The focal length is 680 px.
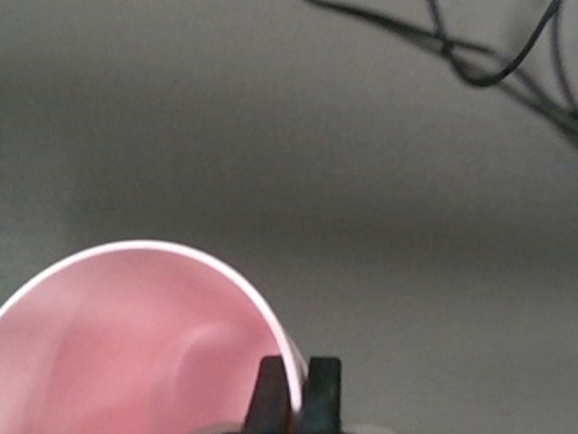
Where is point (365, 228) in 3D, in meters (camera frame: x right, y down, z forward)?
(0.043, 0.006, 0.378)

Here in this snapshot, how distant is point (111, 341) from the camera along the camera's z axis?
19.3 cm

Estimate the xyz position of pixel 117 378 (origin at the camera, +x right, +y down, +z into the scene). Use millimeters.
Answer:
(-48, 45, 198)

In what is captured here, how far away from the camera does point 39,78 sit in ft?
1.280

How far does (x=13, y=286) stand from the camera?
38.1cm

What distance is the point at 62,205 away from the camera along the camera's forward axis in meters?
0.384

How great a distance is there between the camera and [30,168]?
0.386 meters

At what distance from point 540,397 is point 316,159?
178 mm

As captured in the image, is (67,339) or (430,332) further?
(430,332)

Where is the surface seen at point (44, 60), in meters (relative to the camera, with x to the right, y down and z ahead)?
(-0.139, -0.089, 0.391)

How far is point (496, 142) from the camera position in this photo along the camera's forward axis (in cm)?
38.0

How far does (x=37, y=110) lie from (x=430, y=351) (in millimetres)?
256

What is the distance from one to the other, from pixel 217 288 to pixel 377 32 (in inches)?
9.79

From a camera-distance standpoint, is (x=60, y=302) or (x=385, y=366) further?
(x=385, y=366)

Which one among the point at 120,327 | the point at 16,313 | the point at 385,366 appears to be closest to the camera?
the point at 16,313

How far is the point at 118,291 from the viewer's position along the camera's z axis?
0.603 feet

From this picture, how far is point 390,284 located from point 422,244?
0.028 meters

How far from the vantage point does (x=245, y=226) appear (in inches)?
14.96

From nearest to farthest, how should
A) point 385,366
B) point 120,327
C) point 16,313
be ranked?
1. point 16,313
2. point 120,327
3. point 385,366

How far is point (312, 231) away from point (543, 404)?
0.156 m

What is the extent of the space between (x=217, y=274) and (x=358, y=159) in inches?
8.76

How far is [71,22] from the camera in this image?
1.287 feet

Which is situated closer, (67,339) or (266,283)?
(67,339)
